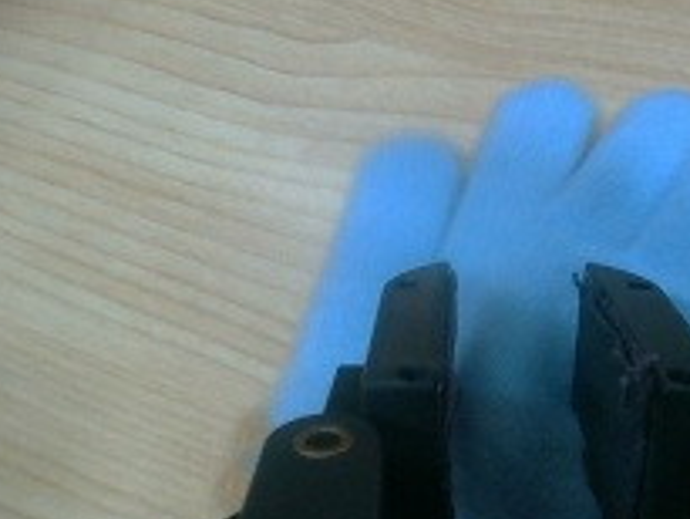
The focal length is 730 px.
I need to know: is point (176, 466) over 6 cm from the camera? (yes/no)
Yes.
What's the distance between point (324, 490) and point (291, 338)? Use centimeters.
7.4 cm.
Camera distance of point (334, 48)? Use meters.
0.172 m.
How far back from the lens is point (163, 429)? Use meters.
0.139 m.
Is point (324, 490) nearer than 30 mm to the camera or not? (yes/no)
No.
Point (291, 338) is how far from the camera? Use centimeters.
13.8 cm.
